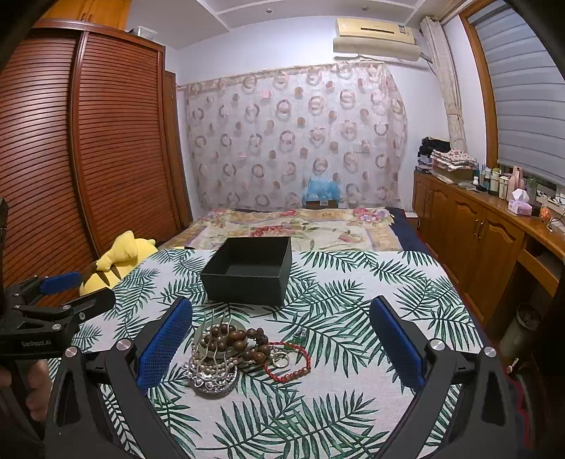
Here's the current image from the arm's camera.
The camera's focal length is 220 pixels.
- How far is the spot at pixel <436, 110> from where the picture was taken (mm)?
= 1511
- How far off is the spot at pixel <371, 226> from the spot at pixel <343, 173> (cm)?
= 96.8
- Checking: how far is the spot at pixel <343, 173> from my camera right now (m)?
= 2.028
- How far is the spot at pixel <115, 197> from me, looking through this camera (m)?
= 0.865
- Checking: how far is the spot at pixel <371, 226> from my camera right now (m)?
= 1.248
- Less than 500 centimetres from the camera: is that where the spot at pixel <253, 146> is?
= yes
